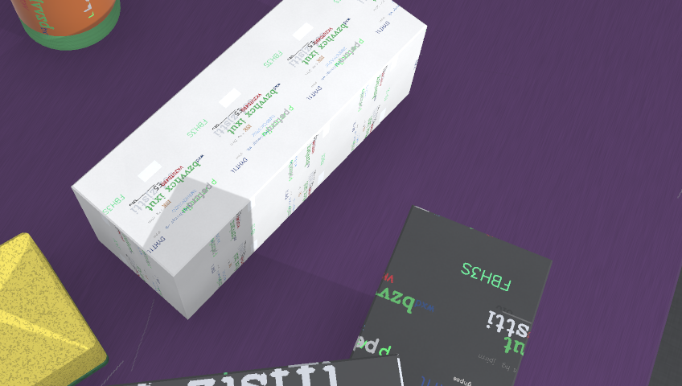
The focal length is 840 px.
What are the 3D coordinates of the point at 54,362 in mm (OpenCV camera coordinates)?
(-138, 81, 402)

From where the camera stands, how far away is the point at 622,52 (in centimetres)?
55.2

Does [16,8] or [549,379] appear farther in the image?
[16,8]

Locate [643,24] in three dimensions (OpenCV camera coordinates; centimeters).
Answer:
(20.4, -11.3, 56.3)

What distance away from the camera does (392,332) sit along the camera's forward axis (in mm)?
327

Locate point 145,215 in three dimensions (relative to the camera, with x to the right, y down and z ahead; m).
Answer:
(-0.094, 0.011, 0.402)

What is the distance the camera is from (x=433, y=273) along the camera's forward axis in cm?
33.9

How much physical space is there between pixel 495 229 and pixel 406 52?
0.383ft

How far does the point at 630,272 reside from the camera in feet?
1.596

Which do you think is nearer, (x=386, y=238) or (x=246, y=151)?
(x=246, y=151)

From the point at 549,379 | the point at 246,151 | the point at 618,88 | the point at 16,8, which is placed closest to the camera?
the point at 246,151

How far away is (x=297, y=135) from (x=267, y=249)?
0.082 m

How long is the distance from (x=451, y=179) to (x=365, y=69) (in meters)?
0.097

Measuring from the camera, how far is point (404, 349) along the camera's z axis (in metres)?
0.325

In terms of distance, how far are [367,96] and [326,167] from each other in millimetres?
51

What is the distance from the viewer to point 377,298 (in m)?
0.333

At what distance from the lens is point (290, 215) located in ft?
1.596

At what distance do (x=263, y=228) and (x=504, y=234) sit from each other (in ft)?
0.467

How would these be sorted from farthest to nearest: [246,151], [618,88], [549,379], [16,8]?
[618,88], [16,8], [549,379], [246,151]

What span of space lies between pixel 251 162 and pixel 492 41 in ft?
0.694

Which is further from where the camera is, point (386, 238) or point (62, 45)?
point (62, 45)

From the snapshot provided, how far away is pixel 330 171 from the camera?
1.624 ft

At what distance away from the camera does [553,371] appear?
458 mm
